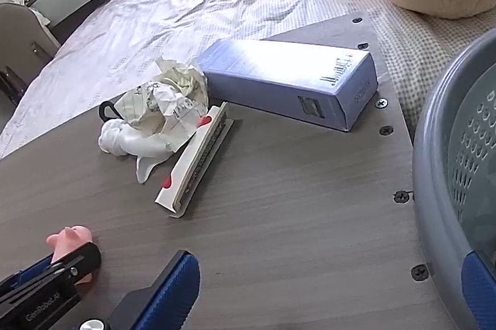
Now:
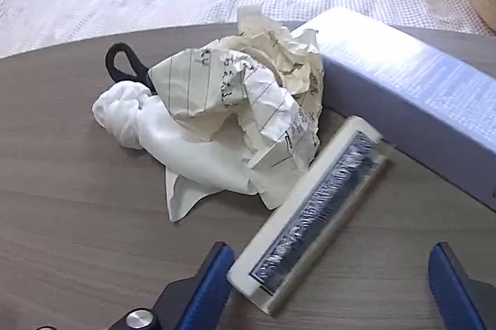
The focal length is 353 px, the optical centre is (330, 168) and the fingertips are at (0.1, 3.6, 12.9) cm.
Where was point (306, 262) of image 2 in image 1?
[196, 181]
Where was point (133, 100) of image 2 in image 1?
[116, 127]
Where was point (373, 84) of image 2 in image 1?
[227, 76]
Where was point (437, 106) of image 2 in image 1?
[257, 73]
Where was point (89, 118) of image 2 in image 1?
[98, 150]
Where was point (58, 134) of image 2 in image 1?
[80, 166]
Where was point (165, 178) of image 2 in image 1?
[136, 163]
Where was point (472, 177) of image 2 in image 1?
[290, 106]
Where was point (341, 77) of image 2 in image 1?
[215, 78]
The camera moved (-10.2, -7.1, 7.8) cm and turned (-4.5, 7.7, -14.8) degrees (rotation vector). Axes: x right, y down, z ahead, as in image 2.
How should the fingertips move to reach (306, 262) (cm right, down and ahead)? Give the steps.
Match in image 1: (196, 181)
Lens distortion: small
Corrected for the turn = (196, 181) rotated by (4.5, -7.7, 14.8) degrees = (143, 110)
Parallax in x = 143 − 306 = -163 px
Pixels from centre = 143 − 330 = -187 px
Depth = (focal length × move right − pixels from centre × move ahead) / parallax = (353 × (-10.2) − (-187) × 7.8) / (-163) = (-3600.6 − (-1458.6)) / (-163) = -2142 / (-163) = 13.1 cm
Right of the camera = (x − centre x) × depth / focal length = (306 − 330) × 13.1 / 353 = -0.9 cm
Down from the camera = (y − centre y) × depth / focal length = (262 − 168) × 13.1 / 353 = 3.5 cm
Offset = (right, down, depth) − fingertips = (-0.9, 3.5, 13.1) − (0.1, 3.6, 12.9) = (-1.0, -0.1, 0.2) cm
Between the fingers? yes
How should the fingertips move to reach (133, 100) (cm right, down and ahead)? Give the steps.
Match in image 1: (116, 127)
Lens distortion: too large to triangulate
Depth by eye ≈ 15.1 cm
Right of the camera ≈ -9.6 cm
Down from the camera ≈ -3.4 cm
Offset = (right, down, depth) − fingertips = (-9.6, -3.4, 15.1) − (0.1, 3.6, 12.9) = (-9.7, -7.0, 2.2) cm
Between the fingers? no
